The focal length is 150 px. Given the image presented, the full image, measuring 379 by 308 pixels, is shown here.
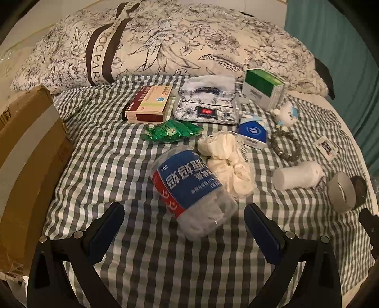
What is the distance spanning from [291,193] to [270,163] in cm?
6.0

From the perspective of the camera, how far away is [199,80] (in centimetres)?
22.6

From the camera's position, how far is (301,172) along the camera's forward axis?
0.161m

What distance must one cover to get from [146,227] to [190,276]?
77 millimetres

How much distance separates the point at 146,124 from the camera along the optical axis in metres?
0.250

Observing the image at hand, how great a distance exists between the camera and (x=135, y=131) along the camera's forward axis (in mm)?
240

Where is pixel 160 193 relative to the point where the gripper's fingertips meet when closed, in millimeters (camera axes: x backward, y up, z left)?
(-13, 4, 24)

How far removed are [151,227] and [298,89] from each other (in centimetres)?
61.2

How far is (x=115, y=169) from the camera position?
0.650ft

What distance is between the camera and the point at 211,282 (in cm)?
11.6

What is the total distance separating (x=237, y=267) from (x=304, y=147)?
0.259 metres

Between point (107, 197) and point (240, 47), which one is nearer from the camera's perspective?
point (107, 197)

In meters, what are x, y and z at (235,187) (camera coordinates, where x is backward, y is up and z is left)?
(-0.166, -0.030, -0.062)

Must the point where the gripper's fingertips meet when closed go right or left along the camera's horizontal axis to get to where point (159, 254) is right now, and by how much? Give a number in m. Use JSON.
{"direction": "left", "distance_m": 0.026}

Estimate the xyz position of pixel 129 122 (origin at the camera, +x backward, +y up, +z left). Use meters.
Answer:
(-0.263, 0.077, 0.106)

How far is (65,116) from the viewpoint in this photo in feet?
0.973

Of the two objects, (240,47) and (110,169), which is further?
(240,47)

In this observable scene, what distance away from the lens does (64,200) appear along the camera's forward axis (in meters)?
0.162

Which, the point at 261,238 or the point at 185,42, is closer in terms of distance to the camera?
the point at 261,238

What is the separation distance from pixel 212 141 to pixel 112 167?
0.147 m

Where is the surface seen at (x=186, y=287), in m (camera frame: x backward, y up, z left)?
(-0.110, -0.129, -0.002)

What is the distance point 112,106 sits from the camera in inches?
11.63

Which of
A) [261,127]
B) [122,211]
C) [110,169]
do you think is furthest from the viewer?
[261,127]

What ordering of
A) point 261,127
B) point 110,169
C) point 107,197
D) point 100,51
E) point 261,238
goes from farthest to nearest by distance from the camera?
point 100,51 → point 261,127 → point 110,169 → point 107,197 → point 261,238

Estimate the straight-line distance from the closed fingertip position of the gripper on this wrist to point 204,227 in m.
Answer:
0.032

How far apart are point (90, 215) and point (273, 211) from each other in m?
0.240

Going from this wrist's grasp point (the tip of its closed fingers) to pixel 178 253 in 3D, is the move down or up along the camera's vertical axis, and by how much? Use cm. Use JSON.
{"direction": "down", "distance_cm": 6.4}
